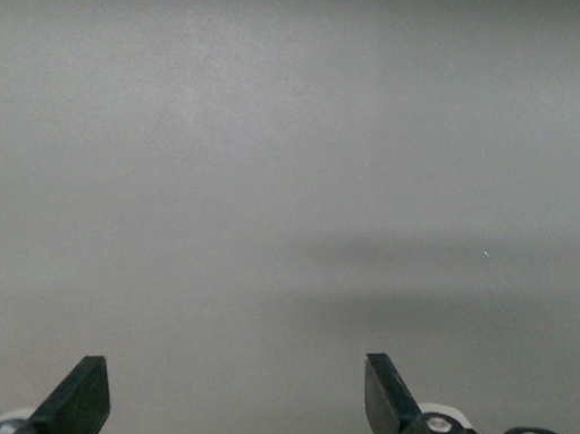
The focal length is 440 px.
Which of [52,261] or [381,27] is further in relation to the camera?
[52,261]

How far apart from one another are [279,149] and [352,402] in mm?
332

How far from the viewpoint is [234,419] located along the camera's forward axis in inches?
22.41

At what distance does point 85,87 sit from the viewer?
1.643 feet

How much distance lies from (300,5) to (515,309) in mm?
434

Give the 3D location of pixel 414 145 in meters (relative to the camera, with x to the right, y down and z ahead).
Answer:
(0.141, -0.081, 0.507)

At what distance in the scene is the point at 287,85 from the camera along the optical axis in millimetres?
498

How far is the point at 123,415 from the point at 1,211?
30.8 centimetres

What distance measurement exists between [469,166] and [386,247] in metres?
0.131

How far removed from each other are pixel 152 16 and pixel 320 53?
0.194 meters

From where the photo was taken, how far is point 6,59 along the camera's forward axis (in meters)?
0.496

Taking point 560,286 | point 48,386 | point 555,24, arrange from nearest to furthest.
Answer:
1. point 555,24
2. point 560,286
3. point 48,386

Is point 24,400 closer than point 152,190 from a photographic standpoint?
No

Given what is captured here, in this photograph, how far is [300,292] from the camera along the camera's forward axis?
53.9 cm

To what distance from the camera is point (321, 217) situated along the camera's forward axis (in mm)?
522

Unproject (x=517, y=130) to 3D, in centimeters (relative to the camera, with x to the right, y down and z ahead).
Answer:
(25.3, -9.6, 50.3)

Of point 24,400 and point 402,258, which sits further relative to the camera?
point 24,400

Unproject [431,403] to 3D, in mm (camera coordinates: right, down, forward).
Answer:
(166, 220, 522)

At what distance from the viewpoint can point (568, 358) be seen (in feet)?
1.794

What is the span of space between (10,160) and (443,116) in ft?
1.688

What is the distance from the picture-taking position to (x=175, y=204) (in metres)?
0.523

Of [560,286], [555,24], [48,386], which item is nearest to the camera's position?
[555,24]

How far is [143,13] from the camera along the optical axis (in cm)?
48.6
